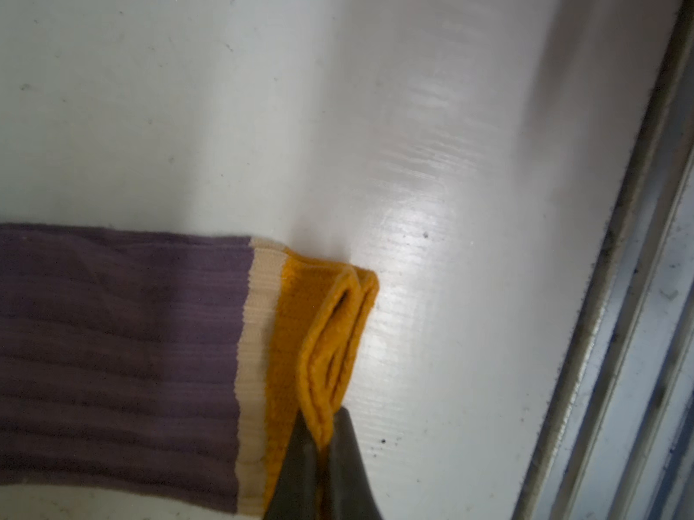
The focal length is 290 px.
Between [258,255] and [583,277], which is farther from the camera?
[583,277]

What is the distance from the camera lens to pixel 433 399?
12.7cm

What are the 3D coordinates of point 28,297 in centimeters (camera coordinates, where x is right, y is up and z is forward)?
(-10.8, -1.2, 8.9)

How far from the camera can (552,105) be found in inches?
4.72

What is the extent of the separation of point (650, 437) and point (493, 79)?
16.7 cm

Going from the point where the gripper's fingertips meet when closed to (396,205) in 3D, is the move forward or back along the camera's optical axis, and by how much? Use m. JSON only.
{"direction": "forward", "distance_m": 0.020}

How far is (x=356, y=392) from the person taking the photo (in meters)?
0.120

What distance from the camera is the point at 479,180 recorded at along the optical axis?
0.118 metres

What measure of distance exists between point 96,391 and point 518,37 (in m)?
0.196

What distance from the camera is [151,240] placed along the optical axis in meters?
0.095

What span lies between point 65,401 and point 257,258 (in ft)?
0.272

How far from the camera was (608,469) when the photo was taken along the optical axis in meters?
0.145

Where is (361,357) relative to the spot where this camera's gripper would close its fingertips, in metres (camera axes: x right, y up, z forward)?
(0.014, 0.014, 0.025)

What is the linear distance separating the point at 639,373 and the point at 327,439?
150mm

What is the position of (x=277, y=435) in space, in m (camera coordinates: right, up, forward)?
(-0.026, -0.060, 0.104)

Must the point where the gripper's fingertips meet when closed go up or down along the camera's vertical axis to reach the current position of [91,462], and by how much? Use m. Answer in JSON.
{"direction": "down", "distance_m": 0.019}

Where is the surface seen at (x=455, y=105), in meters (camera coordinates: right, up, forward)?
(0.040, 0.054, 0.113)

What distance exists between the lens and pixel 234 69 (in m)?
0.097

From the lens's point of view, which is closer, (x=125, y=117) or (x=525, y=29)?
(x=125, y=117)

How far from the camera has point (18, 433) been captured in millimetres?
93

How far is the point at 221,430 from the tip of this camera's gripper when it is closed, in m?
0.042

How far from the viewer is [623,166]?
129mm

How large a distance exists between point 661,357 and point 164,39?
235 millimetres

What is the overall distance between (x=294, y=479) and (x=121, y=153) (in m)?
0.108
